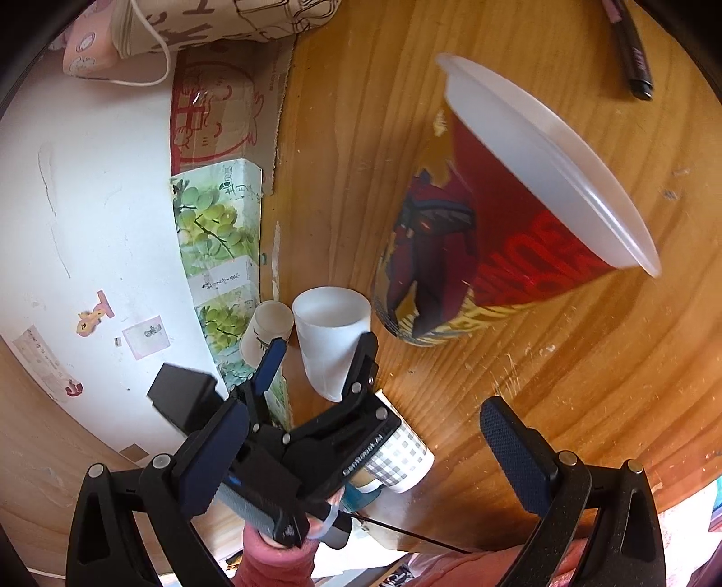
**Work out how far the point at (202,274) is from the checked cup at (397,451). Report lengths in centimeters.**
34.6

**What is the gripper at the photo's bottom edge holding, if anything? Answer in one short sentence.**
It isn't holding anything.

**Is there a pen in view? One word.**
Yes

**Give an estimate of the distance between the point at (358,465) and the big red cup at (496,252). Report lengths in centimeters.**
13.7

**Could you tell me how far apart the point at (190,329) and the point at (297,258) really are in centimeters?**
25.6

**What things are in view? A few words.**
Cups, black grippers, a pen, a pouch, a wooden table, a hand

